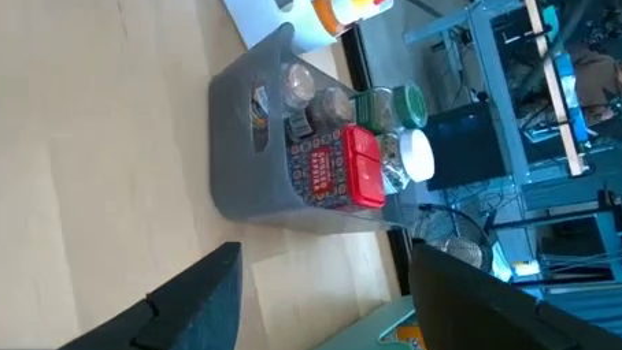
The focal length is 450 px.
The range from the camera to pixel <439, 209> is 2062 millimeters.
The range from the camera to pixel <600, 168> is 3243 millimeters.
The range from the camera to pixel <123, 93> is 295 millimeters.
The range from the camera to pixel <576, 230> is 3265 millimeters.
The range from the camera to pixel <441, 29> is 3241 millimeters.
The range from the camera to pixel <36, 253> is 227 millimeters.
